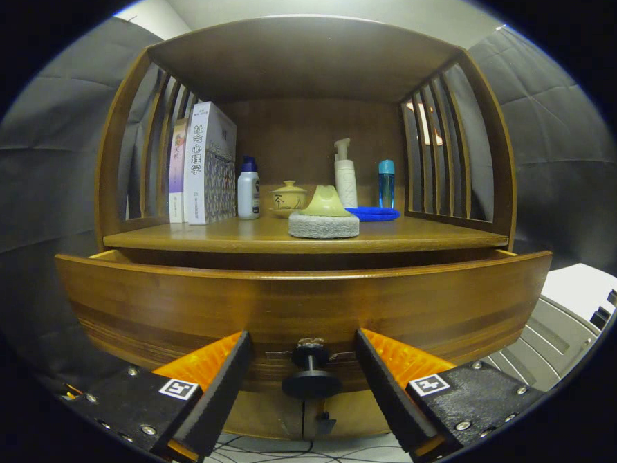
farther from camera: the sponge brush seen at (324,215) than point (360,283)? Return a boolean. True
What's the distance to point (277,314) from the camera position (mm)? I'd estimate 136 mm.
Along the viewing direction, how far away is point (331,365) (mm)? The camera is 140 mm from point (331,365).
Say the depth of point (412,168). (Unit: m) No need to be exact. Close to 0.50 m.
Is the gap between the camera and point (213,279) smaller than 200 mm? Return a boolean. True
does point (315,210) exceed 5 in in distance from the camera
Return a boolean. True
